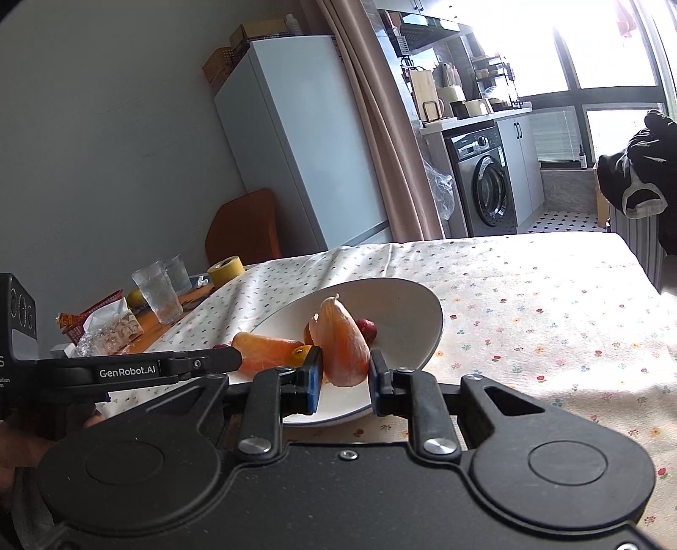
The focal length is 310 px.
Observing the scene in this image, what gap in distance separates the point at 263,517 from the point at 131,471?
0.028 m

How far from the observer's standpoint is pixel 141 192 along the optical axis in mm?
1139

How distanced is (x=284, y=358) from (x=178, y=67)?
1.573m

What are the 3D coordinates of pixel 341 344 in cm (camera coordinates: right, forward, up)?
(-0.3, 12.3, -2.6)

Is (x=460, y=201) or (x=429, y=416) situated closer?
(x=429, y=416)

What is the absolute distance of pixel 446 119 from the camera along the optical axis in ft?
4.834

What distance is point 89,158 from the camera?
94.6 cm

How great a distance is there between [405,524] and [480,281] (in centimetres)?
33.8

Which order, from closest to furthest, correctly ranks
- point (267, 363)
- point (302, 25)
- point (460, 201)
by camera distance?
point (267, 363) → point (302, 25) → point (460, 201)

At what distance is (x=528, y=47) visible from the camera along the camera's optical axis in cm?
172.7

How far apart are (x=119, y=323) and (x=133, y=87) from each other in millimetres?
1203

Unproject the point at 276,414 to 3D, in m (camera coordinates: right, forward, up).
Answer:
(-0.017, 0.069, -0.032)

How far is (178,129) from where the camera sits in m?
1.192

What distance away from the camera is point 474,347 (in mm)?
252

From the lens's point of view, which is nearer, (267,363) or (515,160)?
(267,363)

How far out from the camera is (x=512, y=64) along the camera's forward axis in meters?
1.929

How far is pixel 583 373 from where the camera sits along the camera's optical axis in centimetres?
17.5

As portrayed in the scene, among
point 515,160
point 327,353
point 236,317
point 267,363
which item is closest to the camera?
point 327,353

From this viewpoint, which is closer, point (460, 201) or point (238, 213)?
point (238, 213)

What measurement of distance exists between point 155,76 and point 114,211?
67.5 cm

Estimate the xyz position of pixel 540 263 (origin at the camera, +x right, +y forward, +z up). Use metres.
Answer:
(0.229, 0.326, 0.018)

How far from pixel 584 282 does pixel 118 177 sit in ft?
5.075

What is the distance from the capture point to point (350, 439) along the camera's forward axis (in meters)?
0.208
